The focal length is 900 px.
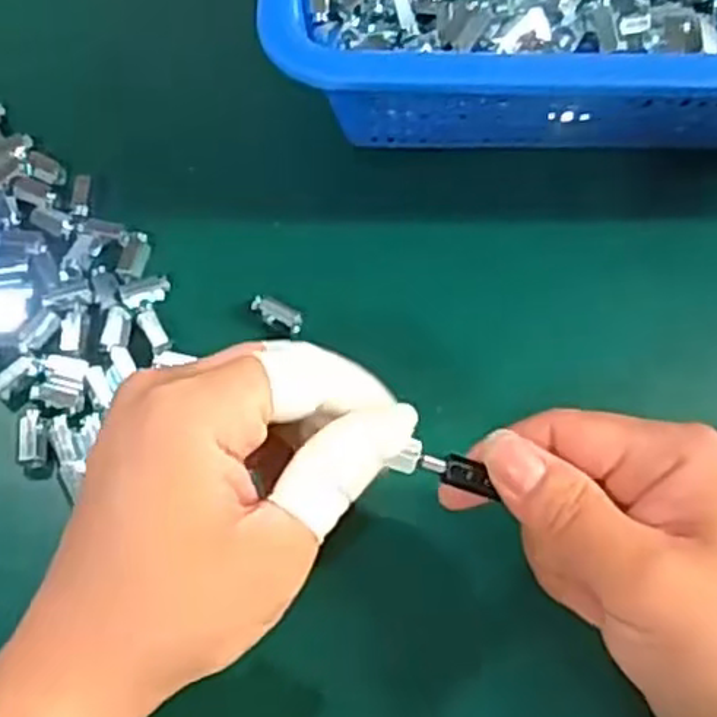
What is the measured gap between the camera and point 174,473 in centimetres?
25.2

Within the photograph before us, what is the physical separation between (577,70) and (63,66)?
260mm

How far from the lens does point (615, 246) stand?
41.3 centimetres

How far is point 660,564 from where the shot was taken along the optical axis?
0.261 meters

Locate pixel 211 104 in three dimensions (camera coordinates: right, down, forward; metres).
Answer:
(-0.074, -0.128, 0.442)

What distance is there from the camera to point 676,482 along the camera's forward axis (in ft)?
0.924

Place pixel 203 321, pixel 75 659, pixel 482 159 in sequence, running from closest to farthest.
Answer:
pixel 75 659 < pixel 203 321 < pixel 482 159

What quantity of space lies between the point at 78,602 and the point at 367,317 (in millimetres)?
187

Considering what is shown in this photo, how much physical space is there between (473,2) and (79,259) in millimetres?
200

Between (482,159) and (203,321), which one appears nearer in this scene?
(203,321)

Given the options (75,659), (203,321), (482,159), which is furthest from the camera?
(482,159)

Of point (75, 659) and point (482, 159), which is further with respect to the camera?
point (482, 159)

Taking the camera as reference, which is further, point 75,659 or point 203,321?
point 203,321

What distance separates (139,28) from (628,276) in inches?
10.91

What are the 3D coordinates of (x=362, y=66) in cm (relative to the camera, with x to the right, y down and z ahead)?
(0.1, -11.3, 34.0)

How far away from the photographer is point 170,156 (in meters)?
0.428

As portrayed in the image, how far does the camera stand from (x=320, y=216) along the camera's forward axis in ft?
1.376

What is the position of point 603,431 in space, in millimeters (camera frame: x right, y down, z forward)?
(78, 23, 294)

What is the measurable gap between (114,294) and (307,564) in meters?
0.178

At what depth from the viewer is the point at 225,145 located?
0.433 m

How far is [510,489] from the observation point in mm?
287

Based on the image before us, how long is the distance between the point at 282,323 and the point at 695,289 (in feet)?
0.596

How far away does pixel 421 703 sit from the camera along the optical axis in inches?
13.10
